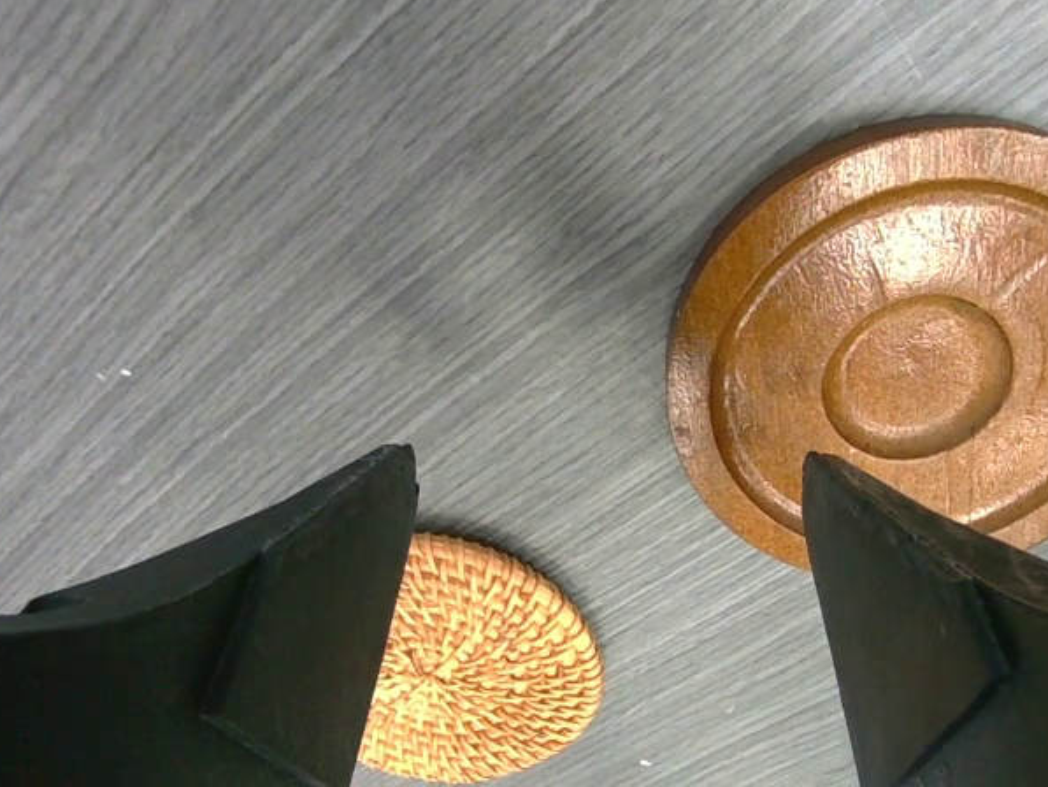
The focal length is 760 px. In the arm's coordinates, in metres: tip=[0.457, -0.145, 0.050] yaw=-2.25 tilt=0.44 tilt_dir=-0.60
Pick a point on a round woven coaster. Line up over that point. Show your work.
Round woven coaster: at (492, 671)
Going straight down, the gripper lands at: (613, 393)
Offset right in the picture ≈ -0.033 m
Offset up in the picture ≈ -0.087 m
Picture right, in the arm's axes = (cos(yaw), sin(yaw)) = (cos(-2.25), sin(-2.25)) = (-0.628, -0.778)
Picture up, in the arm's axes = (-sin(yaw), cos(yaw)) = (0.778, -0.628)
Move = offset right × picture right + offset up × picture up = -0.033 × (-0.628, -0.778) + (-0.087) × (0.778, -0.628) = (-0.047, 0.080) m
Goal = tip + move = (0.457, -0.145) + (-0.047, 0.080) = (0.410, -0.065) m
Length of the move = √((-0.047)² + 0.080²) = 0.093 m
Lined up before the move (within 0.02 m)? 0.093 ≥ 0.02, so no
